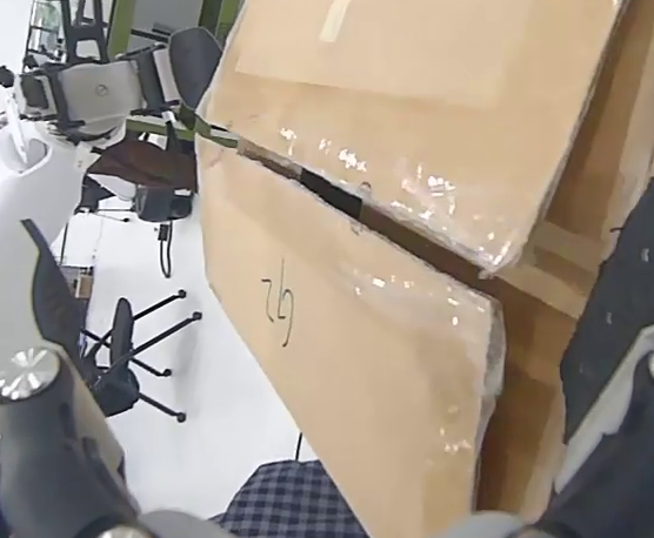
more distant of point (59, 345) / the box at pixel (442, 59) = The box at pixel (442, 59)
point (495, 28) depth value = 0.136m
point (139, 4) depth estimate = 1.774m
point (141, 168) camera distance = 2.985m
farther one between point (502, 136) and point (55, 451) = Point (502, 136)
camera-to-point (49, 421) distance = 0.076m
